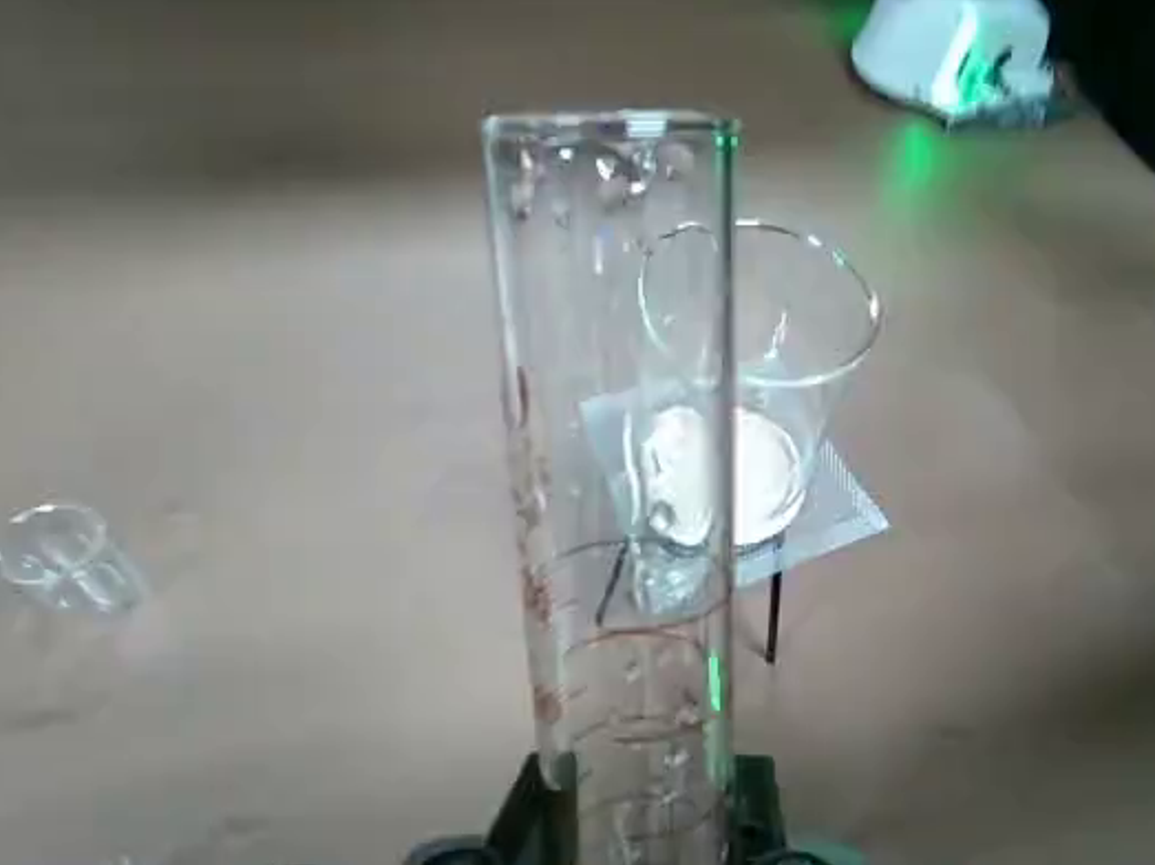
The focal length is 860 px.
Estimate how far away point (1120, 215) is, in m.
0.828
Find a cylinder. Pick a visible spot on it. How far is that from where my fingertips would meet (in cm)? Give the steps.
Where the fingertips would meet: pixel (652, 797), depth ≈ 15.6 cm
Cylinder: pixel (617, 409), depth ≈ 12.0 cm
Ahead = object depth − fingertip depth = 12.0 − 15.6 = -3.6 cm
Right of the fingertips ≈ -0.3 cm
Down from the fingertips ≈ -6.6 cm
Total distance = √(ahead² + right² + down²) = √((-3.6)² + (-0.3)² + (-6.6)²) = 7.5 cm
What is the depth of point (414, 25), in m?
0.839
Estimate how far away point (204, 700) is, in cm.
46.3
